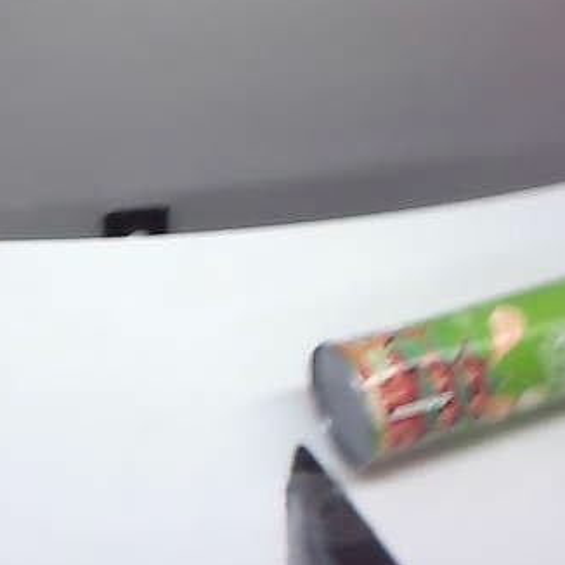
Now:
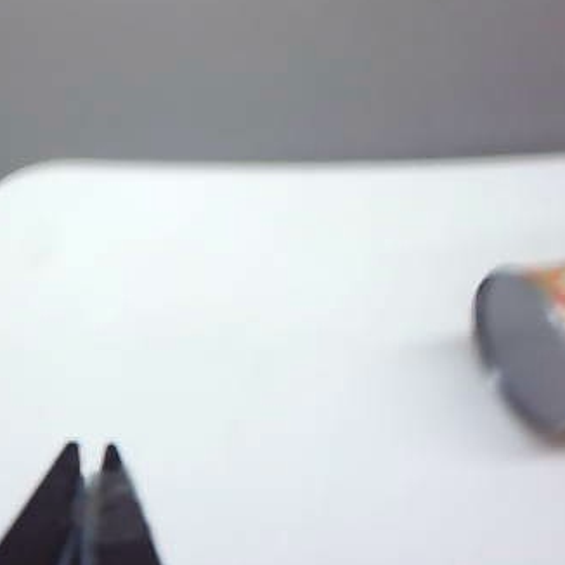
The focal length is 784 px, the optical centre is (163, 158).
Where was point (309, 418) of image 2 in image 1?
[186, 465]
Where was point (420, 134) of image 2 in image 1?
[309, 162]
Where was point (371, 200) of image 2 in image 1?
[245, 268]
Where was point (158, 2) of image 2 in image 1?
[72, 59]
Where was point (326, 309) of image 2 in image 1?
[204, 370]
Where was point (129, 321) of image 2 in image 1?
[47, 390]
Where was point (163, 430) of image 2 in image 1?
[75, 483]
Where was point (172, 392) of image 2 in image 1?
[82, 450]
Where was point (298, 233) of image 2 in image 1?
[185, 302]
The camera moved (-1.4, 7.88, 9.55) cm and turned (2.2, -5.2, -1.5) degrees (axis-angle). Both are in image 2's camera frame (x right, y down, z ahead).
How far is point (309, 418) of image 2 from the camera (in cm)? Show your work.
Same point in image 1: (186, 465)
Lens distortion: small
Without the rotation = (186, 465) rotated by (-2.2, 5.2, 1.5) degrees = (250, 504)
Disparity in y = 504 - 418 = 86 px
Pixels from centre = 504 - 158 = 346 px
Depth = (focal length * move down - pixels from centre * move ahead) / disparity = (784 * 7.88 - 346 * 9.55) / 86 = (6177.92 - 3304.3) / 86 = 2873.62 / 86 = 33.4 cm
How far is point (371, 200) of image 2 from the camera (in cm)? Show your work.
Same point in image 1: (245, 268)
Lens distortion: small
Without the rotation = (245, 268) rotated by (-2.2, 5.2, 1.5) degrees = (315, 304)
Disparity in y = 304 - 200 = 104 px
Pixels from centre = 304 - 158 = 146 px
Depth = (focal length * move down - pixels from centre * move ahead) / disparity = (784 * 7.88 - 146 * 9.55) / 104 = (6177.92 - 1394.3) / 104 = 4783.62 / 104 = 46.0 cm
